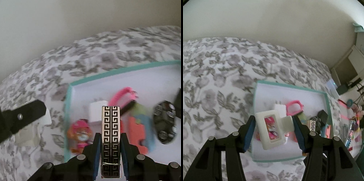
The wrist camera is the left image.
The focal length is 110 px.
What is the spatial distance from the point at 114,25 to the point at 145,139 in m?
0.48

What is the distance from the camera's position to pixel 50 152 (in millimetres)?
233

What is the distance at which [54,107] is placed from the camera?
304mm

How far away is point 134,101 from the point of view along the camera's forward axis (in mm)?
188

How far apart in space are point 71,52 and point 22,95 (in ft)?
0.90

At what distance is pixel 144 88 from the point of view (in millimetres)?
229

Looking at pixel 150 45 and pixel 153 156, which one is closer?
pixel 153 156

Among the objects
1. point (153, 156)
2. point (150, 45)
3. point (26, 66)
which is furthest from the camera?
point (26, 66)

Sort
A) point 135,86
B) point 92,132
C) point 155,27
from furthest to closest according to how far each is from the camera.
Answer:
point 155,27 > point 135,86 > point 92,132

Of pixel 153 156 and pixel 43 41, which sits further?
pixel 43 41

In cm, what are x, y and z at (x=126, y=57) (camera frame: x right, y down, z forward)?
(10.1, -9.7, 30.3)

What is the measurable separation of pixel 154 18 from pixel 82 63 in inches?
15.33

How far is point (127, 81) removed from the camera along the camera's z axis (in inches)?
10.02

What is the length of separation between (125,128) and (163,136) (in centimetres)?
8.2

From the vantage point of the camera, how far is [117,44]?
359 millimetres

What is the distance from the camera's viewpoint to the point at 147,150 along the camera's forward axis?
0.14m

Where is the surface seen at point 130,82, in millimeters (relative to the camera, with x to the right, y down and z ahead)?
(93, -21, 251)

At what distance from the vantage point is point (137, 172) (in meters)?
0.05

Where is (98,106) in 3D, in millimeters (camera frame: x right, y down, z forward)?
(16, 32, 215)

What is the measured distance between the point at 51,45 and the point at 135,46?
0.43 meters

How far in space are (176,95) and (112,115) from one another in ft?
0.59

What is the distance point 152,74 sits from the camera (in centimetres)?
24.0

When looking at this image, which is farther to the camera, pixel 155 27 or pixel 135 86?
pixel 155 27
